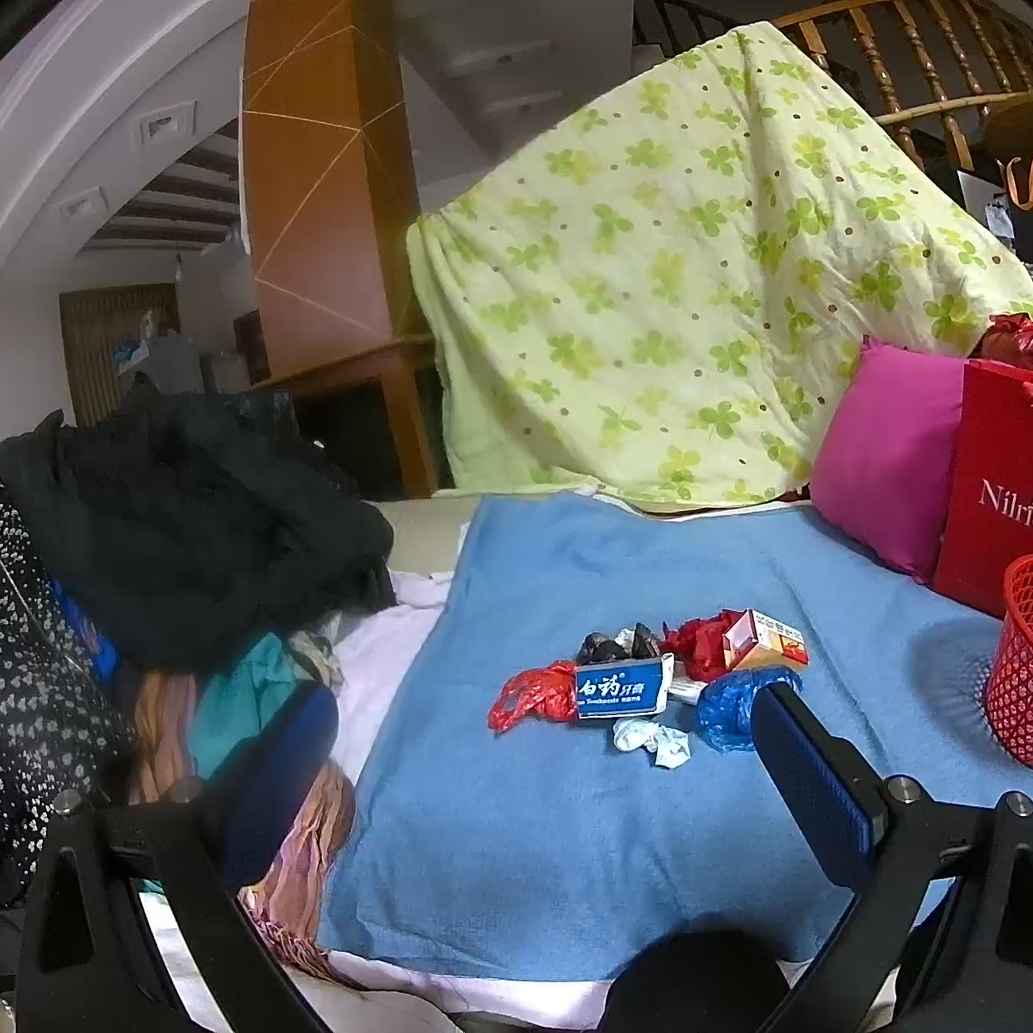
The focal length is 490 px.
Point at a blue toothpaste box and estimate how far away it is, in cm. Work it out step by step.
Pixel: (623, 686)
Endpoints: (576, 692), (670, 683)
Apparent span = sqrt((670 - 576)**2 + (692 - 683)**2) = 94 px
Actual span ~ 9.0 cm
Depth = focal length * actual span / apparent span = 490 * 9.0 / 94 = 46.9 cm
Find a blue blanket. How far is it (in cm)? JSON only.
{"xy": [535, 852], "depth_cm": 35.1}
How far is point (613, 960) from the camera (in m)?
0.265
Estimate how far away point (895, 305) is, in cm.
65.1
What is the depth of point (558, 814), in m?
0.383
